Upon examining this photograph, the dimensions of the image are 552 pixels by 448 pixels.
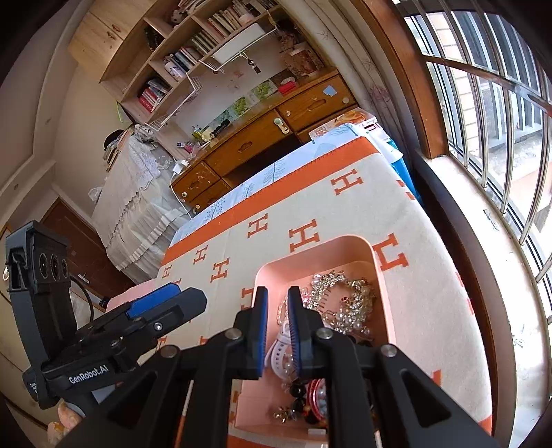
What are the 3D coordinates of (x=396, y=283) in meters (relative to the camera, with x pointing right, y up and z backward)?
(0.114, -0.044, -0.174)

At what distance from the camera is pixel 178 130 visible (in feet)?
4.566

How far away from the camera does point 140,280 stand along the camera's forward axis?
2.052m

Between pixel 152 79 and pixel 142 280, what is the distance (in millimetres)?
2048

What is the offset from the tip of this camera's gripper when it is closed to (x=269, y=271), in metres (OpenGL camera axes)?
(-0.010, -0.002, -0.109)

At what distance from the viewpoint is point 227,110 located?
4.339 feet

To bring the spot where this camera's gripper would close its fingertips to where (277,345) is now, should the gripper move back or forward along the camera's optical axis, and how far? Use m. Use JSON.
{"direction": "forward", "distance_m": 0.054}

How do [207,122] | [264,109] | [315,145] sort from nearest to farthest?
1. [315,145]
2. [264,109]
3. [207,122]

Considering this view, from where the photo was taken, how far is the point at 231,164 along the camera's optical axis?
1.096 meters

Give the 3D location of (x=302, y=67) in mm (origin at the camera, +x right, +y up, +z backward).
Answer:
(131, 879, -821)

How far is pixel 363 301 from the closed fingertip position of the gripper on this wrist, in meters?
0.089

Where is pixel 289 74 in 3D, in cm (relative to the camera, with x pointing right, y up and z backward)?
(8.2, 107.3, -108.3)

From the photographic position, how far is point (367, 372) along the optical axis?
0.062m

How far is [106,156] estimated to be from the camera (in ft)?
4.105

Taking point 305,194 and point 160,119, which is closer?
point 305,194

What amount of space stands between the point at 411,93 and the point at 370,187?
1.850 ft

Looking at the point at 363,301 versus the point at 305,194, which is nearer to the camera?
the point at 363,301

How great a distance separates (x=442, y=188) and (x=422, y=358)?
727 mm

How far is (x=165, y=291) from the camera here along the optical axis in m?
0.184

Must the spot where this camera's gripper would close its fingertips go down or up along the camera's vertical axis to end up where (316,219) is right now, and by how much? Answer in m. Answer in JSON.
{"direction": "up", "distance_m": 0.063}

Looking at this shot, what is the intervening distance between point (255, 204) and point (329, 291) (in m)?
0.284

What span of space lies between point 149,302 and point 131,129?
1.566 metres

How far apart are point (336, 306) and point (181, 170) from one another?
4.441 ft

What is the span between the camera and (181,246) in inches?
23.18

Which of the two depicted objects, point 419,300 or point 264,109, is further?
point 264,109

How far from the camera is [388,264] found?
19.1cm

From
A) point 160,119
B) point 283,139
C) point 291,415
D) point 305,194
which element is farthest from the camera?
point 160,119
